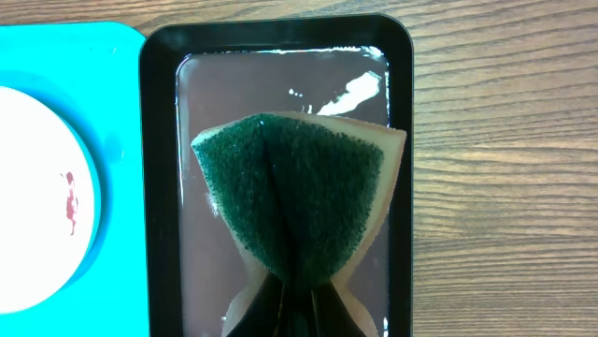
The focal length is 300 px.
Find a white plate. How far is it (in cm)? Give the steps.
Location: (49, 223)
Edge pixels: (49, 110), (49, 296)
Span in the image = 296 - 110 = 186 px
True span ≈ 16.0 cm
Distance = focal length · true span / span in the image = 300 · 16.0 / 186 = 25.8 cm
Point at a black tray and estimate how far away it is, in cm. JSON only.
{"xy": [177, 41], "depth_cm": 22.3}
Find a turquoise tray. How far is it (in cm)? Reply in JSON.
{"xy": [69, 64], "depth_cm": 25.5}
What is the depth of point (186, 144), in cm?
24.8
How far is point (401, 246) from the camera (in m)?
0.219
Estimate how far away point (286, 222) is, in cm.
8.2
